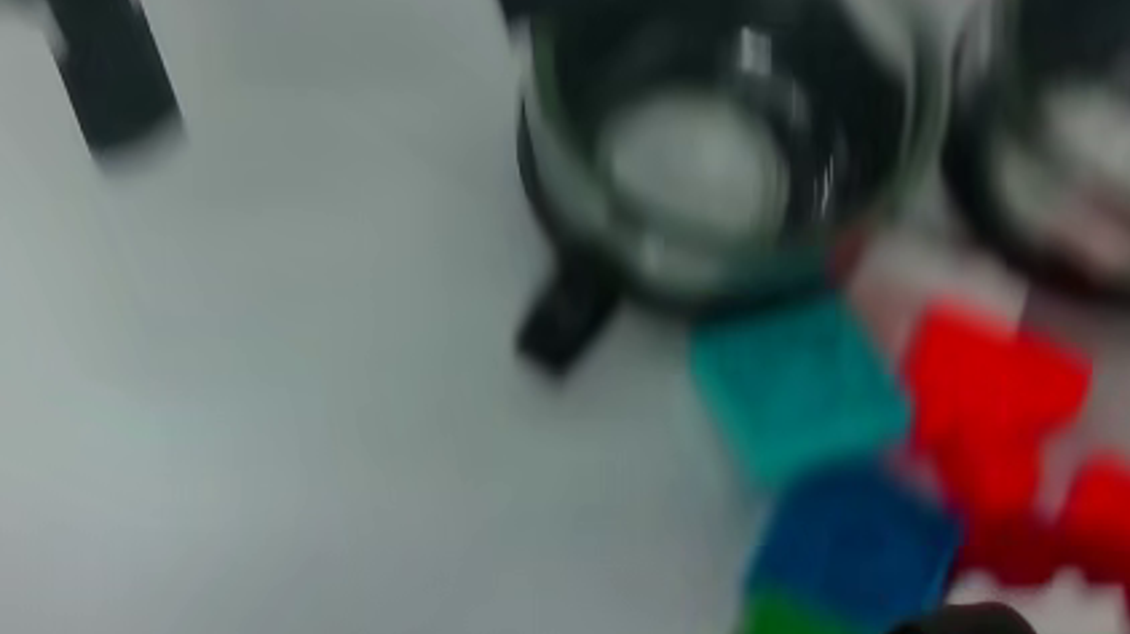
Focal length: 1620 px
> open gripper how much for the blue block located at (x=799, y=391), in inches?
Close to 1.3 inches.
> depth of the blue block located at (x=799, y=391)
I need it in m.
It's roughly 0.311 meters from the lens.
